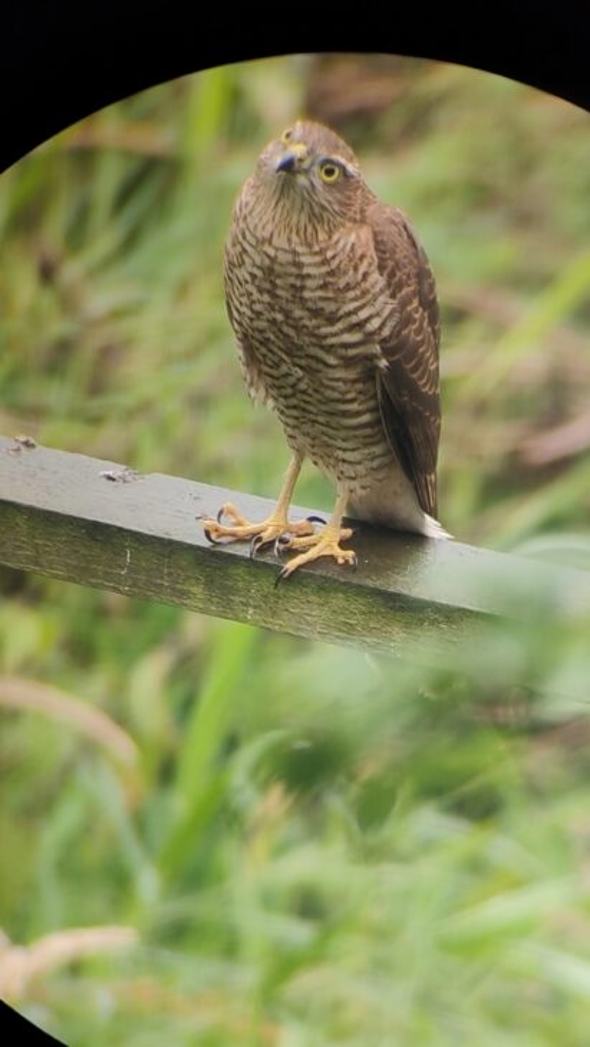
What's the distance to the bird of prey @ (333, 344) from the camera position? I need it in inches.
Around 56.5 in
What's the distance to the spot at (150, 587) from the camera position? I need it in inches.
Around 55.1 in
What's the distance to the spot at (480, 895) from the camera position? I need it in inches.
Around 60.1 in
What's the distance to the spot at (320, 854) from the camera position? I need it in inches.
Around 62.4 in
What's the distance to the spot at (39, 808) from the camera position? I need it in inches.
Around 71.3 in
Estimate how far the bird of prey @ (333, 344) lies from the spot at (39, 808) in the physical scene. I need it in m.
Around 0.555 m
